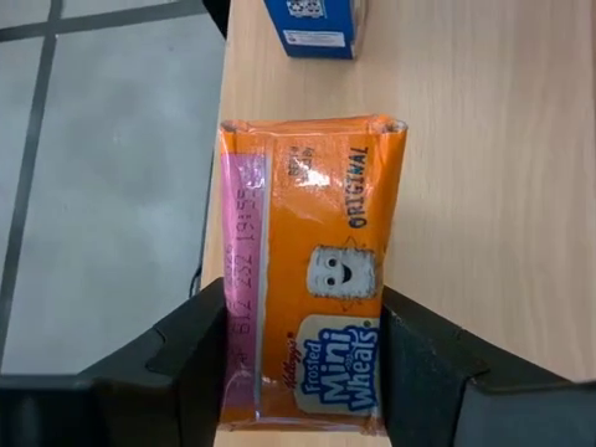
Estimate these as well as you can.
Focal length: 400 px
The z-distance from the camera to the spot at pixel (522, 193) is 0.20 m.
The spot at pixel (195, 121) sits 1.41 m from the camera.
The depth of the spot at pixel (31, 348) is 1.42 m.
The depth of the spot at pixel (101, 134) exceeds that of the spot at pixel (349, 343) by 1.42 m.
